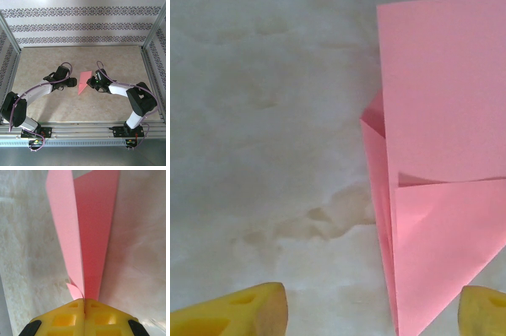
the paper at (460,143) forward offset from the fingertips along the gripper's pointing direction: 4 inches.
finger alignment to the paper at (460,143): Right by 2 inches, up by 0 inches.
